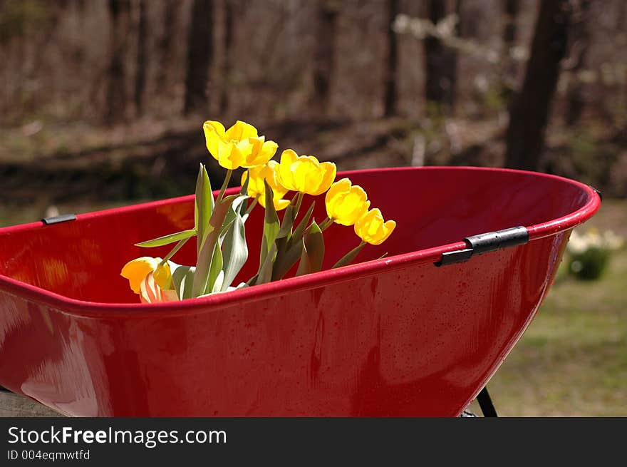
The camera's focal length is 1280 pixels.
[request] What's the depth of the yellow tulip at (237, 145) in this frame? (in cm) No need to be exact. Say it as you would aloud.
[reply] One hundred forty-one centimetres
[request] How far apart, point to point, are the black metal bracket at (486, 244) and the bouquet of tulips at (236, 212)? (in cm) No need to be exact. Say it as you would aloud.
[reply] Thirty-one centimetres
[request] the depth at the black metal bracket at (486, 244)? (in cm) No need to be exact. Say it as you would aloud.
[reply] One hundred thirty-seven centimetres
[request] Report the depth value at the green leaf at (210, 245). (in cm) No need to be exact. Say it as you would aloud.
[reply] One hundred forty-four centimetres
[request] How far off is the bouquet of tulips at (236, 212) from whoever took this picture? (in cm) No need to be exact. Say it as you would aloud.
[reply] One hundred fifty-two centimetres
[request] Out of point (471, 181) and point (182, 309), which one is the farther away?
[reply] Point (471, 181)
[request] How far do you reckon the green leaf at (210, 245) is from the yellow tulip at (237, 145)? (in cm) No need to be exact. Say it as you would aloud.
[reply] Twelve centimetres
